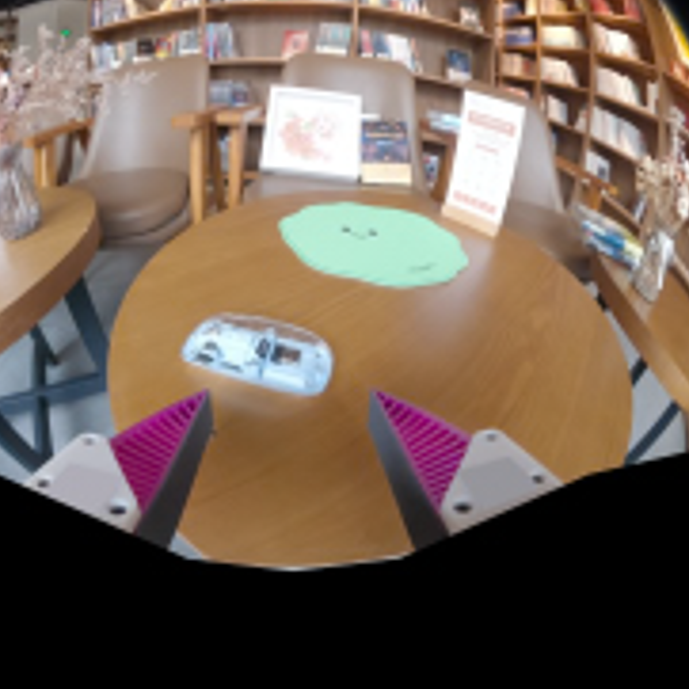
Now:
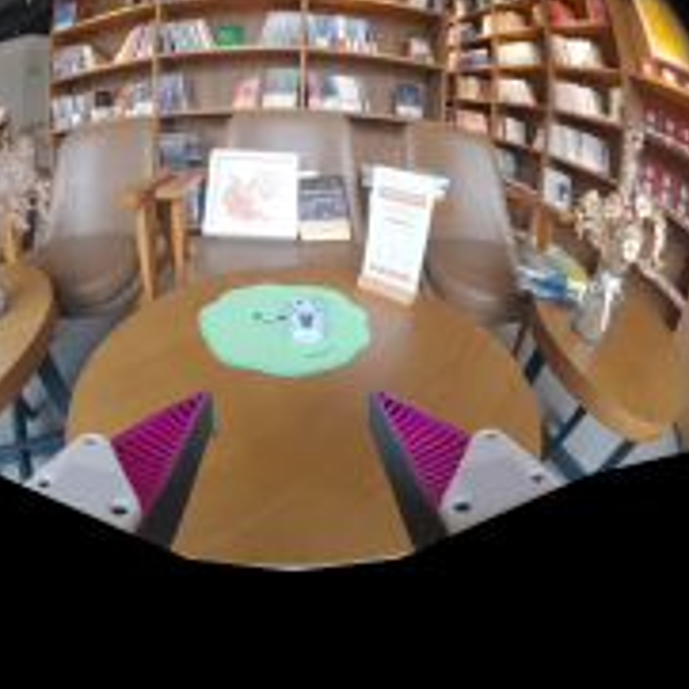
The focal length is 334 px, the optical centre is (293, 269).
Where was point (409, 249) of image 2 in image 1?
[497, 178]
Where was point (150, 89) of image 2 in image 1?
[196, 37]
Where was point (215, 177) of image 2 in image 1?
[274, 111]
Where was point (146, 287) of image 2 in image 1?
[196, 218]
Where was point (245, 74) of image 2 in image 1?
[294, 28]
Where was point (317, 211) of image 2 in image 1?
[379, 154]
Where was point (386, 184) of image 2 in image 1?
[475, 109]
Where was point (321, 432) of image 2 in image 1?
[442, 347]
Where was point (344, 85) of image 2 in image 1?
[396, 44]
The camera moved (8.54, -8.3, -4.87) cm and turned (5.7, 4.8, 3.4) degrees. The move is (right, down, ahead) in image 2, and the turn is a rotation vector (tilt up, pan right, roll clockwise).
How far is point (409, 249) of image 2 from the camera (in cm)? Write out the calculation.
In image 1: (497, 178)
Lens distortion: too large to triangulate
Depth by eye ≈ 52.9 cm
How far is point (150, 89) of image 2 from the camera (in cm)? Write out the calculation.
In image 1: (196, 37)
Lens distortion: too large to triangulate
Depth by eye ≈ 171.3 cm
